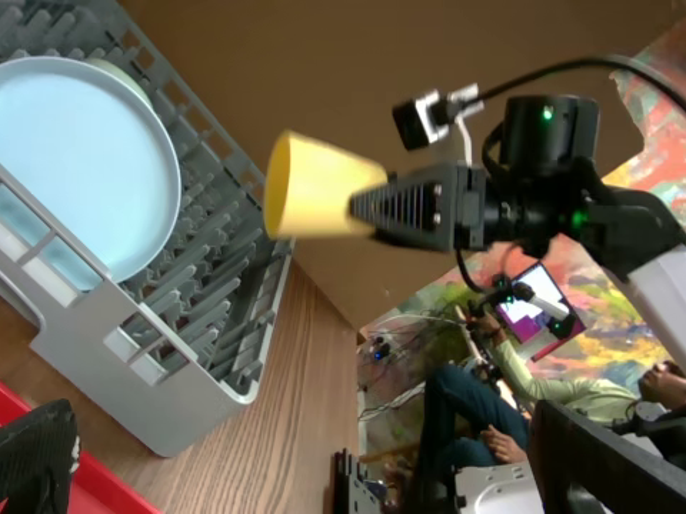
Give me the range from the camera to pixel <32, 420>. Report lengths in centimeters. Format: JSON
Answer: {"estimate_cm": 7.7}
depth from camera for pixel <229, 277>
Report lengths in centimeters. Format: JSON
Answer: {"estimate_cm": 61.5}
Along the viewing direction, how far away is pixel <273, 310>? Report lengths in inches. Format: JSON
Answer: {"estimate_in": 21.0}
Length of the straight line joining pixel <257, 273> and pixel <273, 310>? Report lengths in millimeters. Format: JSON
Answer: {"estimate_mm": 148}
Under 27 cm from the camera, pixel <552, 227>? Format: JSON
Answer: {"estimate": false}
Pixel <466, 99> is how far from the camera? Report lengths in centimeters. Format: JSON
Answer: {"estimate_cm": 37.3}
